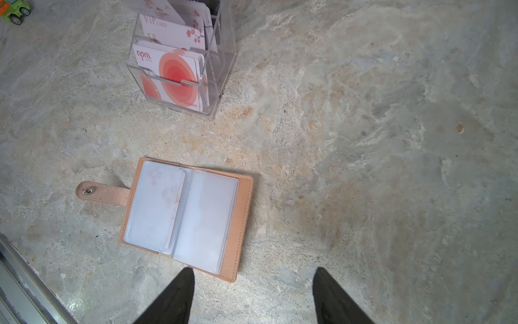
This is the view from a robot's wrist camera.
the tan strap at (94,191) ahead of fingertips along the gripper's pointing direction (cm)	14.2
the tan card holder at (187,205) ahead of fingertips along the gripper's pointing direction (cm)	11.3
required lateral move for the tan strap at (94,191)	left
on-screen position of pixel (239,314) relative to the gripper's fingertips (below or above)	below
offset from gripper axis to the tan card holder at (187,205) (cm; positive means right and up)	(-7.6, -4.1)
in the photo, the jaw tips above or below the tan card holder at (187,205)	below
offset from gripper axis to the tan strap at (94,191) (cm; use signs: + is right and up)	(-21.1, -4.2)
